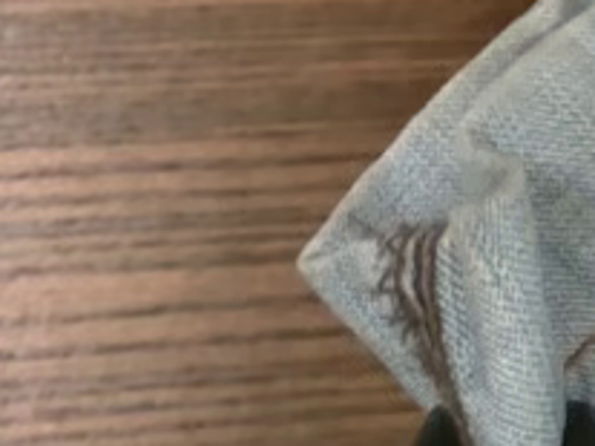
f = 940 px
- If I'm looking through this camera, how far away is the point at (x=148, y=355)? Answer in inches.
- 4.3 inches
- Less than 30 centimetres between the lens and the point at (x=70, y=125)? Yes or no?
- Yes
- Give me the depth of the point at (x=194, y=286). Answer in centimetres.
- 10.8 centimetres
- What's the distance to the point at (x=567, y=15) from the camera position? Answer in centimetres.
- 10.3 centimetres
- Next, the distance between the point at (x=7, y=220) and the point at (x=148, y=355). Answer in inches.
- 0.8 inches
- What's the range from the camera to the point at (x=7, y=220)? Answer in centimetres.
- 11.0 centimetres
